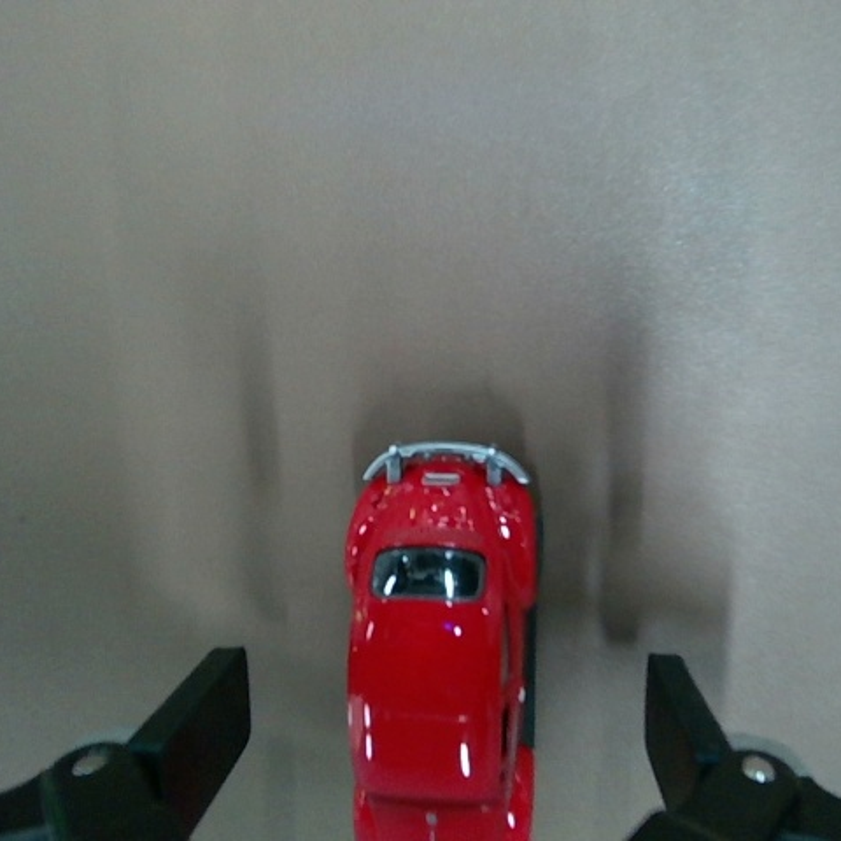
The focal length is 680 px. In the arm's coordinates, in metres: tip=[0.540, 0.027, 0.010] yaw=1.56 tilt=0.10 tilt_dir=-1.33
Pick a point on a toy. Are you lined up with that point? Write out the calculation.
Toy: at (440, 631)
Spot straight below the gripper: (453, 670)
Error right in the image: about 0.002 m
Error up in the image: about 0.022 m
Image right, in the arm's axes = (cos(yaw), sin(yaw)) = (cos(1.56), sin(1.56)) = (0.011, 1.000)
Image up, in the arm's axes = (-sin(yaw), cos(yaw)) = (-1.000, 0.011)
Move = error right * image right + error up * image up = 0.002 * (0.011, 1.000) + 0.022 * (-1.000, 0.011) = (-0.022, 0.002) m
New position = tip + move = (0.540, 0.027) + (-0.022, 0.002) = (0.518, 0.029) m
Distance to move = sqrt((-0.022)^2 + 0.002^2) = 0.022 m
Lined up (within 0.02 m)? 0.022 >= 0.02, so no
